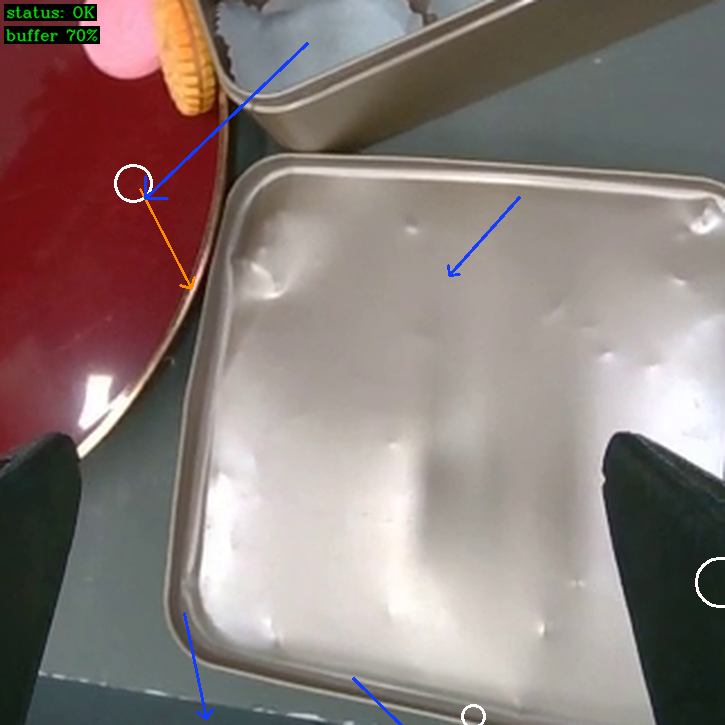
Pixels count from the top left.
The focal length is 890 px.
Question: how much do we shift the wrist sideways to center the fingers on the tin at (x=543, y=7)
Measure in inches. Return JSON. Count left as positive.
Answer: {"left_in": -2.4}

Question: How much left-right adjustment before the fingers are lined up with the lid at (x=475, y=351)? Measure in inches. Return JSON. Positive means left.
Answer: {"left_in": -1.7}

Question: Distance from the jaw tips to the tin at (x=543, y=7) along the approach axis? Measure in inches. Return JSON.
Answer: {"result_in": 7.1}

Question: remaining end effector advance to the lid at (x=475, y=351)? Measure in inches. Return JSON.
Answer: {"result_in": 4.5}

